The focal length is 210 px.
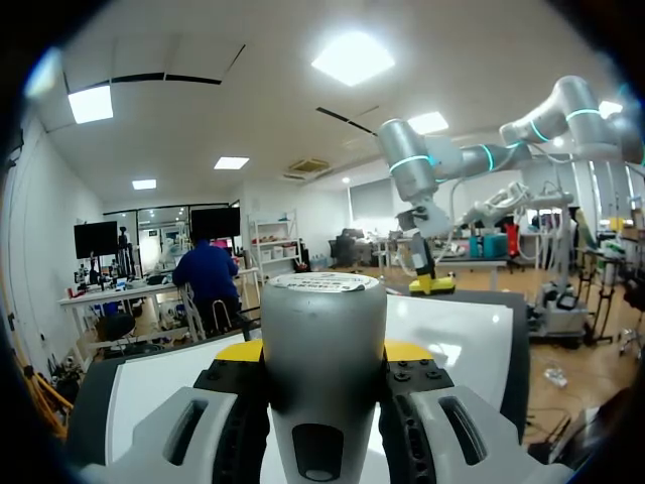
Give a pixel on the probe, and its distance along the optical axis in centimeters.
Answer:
(323, 342), 6.6 centimeters

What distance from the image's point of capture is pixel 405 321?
0.520 metres

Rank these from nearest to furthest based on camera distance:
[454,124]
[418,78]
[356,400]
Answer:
[356,400] < [418,78] < [454,124]

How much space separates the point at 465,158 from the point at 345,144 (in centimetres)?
351.3

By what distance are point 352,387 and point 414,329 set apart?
1.535 feet

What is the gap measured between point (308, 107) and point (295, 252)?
3.699 m

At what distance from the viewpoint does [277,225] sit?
5259mm

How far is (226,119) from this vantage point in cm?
216.4

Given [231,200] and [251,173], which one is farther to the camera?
[231,200]

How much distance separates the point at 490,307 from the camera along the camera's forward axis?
1.555 ft

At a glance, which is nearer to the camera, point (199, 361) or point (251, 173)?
point (199, 361)

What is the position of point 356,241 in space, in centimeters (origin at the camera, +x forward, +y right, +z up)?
(580.9, 78.0, 23.8)

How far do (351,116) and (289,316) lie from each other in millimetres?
3135

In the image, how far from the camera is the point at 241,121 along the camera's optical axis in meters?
2.302

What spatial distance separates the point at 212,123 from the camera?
2153 millimetres

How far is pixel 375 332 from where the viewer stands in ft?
0.242

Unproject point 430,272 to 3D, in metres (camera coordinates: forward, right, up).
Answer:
(0.429, 0.226, -0.050)

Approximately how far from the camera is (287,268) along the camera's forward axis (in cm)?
533.3
